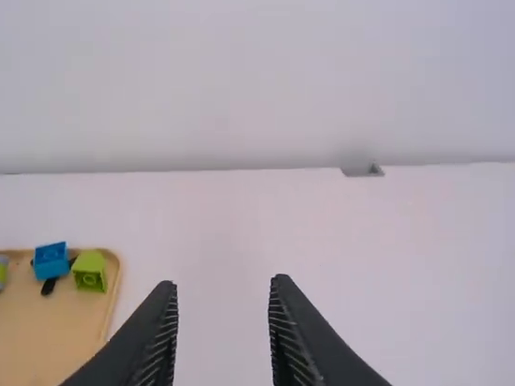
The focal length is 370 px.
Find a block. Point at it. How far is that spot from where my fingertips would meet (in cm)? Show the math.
Where the fingertips would meet: at (224, 297), depth: about 9.5 cm
Block: at (51, 259), depth: about 37.8 cm
Forward = object depth - fingertip depth = 37.8 - 9.5 = 28.3 cm
Right of the fingertips: about -17.9 cm
Down from the fingertips: about 6.4 cm
Straight-line distance = sqrt(forward^2 + right^2 + down^2) = sqrt(28.3^2 + (-17.9)^2 + 6.4^2) = 34.1 cm
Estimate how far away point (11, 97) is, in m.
0.549
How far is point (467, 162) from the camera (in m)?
0.641
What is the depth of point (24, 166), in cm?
60.4
